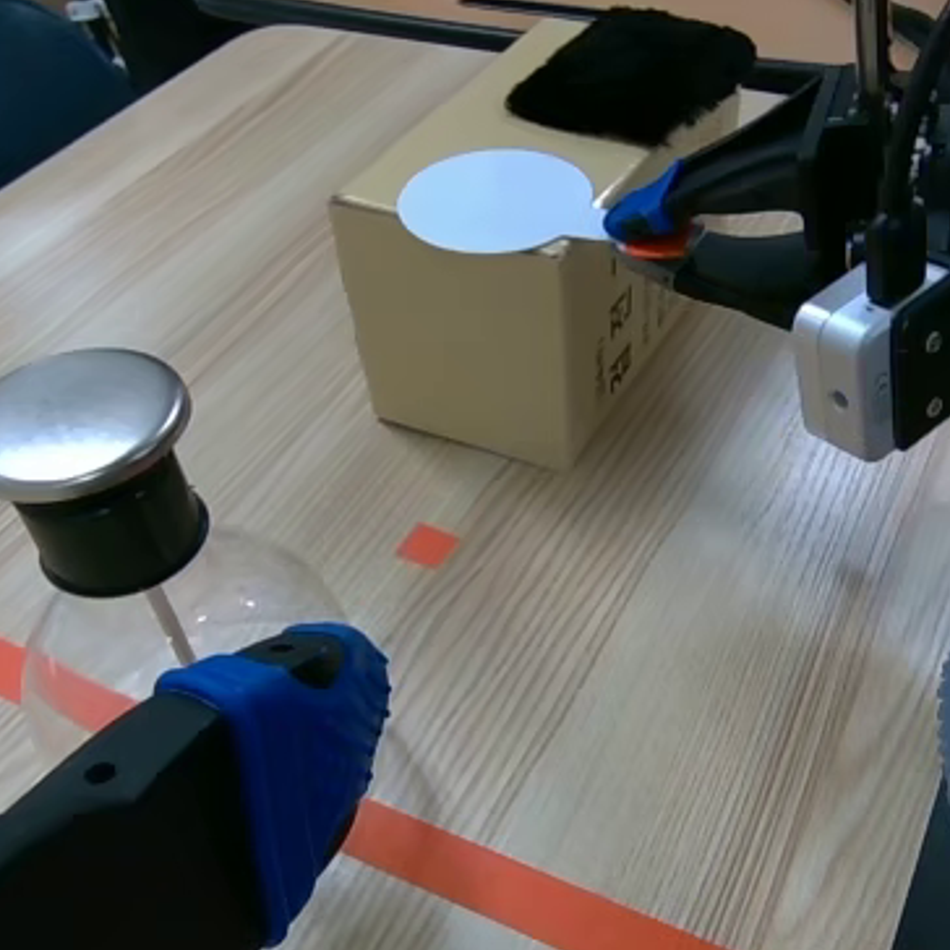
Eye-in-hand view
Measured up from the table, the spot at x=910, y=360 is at 0.134 meters.
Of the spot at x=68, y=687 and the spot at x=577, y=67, the spot at x=577, y=67 is higher.
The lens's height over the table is 0.292 meters.
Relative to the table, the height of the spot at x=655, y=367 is 0.000 meters.
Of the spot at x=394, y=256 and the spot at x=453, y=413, the spot at x=453, y=413 is lower.
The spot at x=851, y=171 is 0.149 meters above the table.
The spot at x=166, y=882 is 0.209 meters above the table.
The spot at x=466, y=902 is 0.000 meters above the table.
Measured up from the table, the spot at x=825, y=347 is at 0.135 meters.
